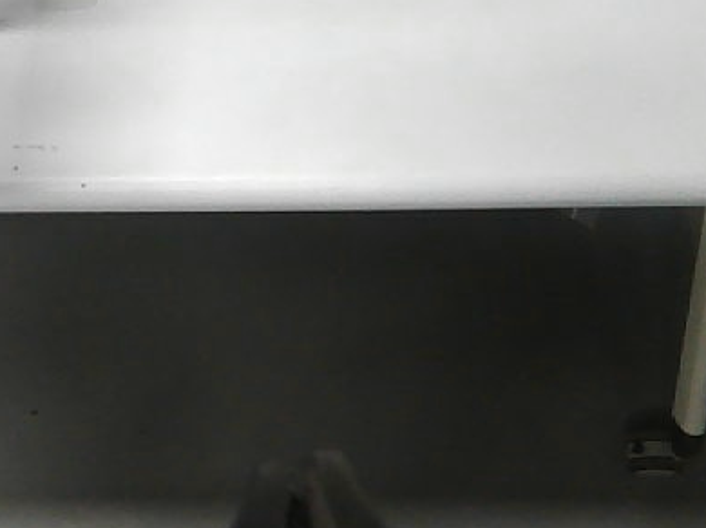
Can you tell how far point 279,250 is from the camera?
116.6 centimeters
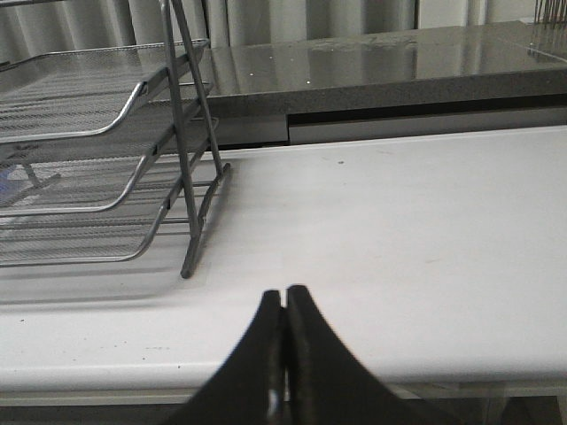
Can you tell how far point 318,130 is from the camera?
73.0 centimeters
